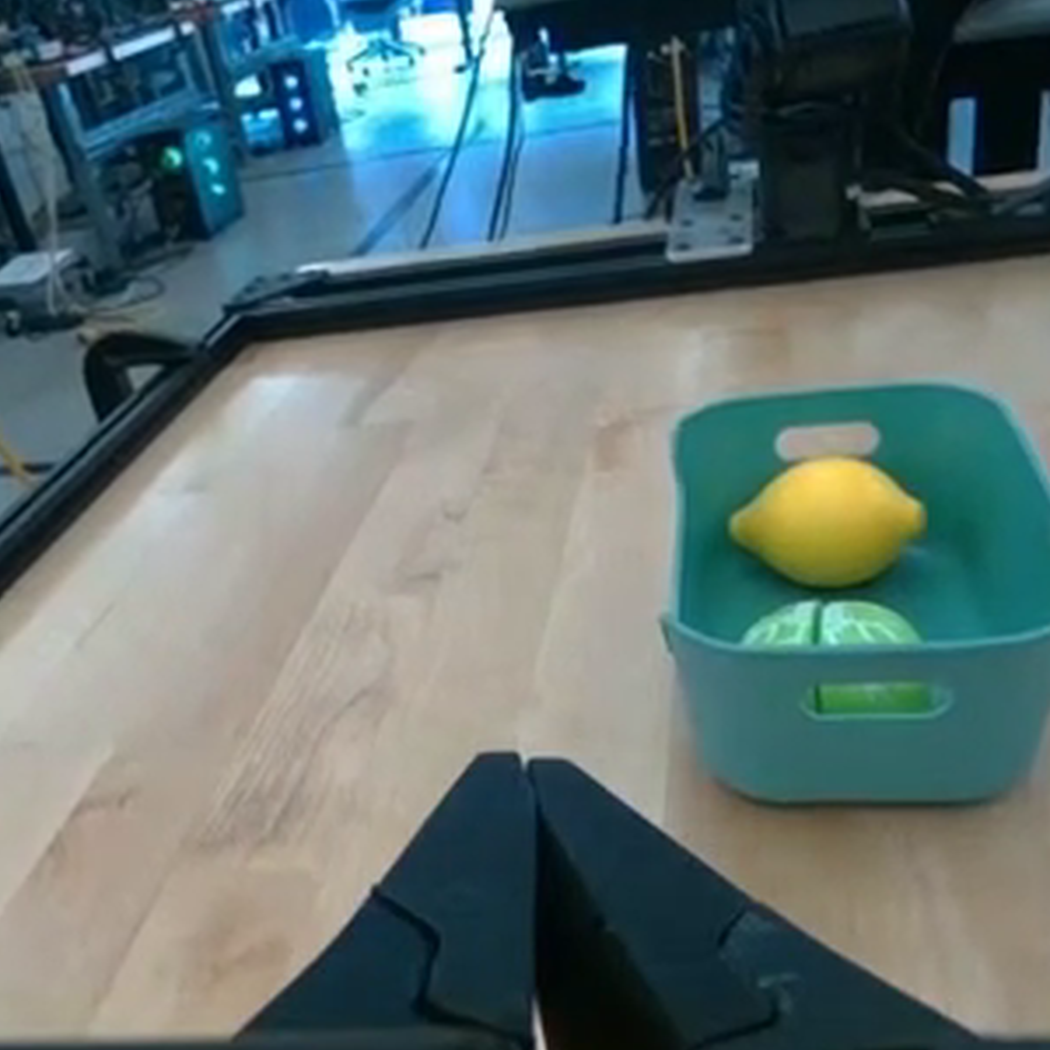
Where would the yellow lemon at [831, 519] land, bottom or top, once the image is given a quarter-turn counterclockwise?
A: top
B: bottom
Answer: A
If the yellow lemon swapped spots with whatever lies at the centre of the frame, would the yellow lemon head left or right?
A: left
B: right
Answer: A
